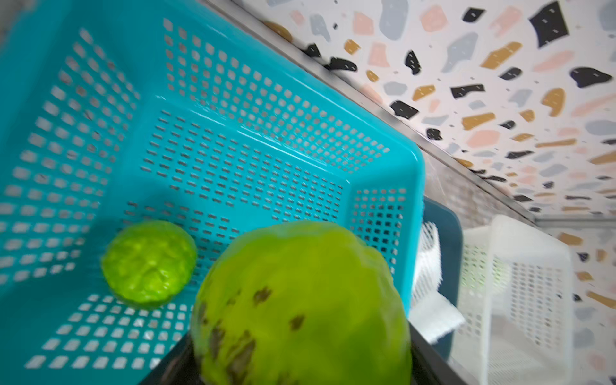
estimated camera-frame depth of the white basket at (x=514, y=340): 49.6 centimeters.
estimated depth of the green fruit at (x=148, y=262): 17.1 centimeters.
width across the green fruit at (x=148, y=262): 6.6 centimeters.
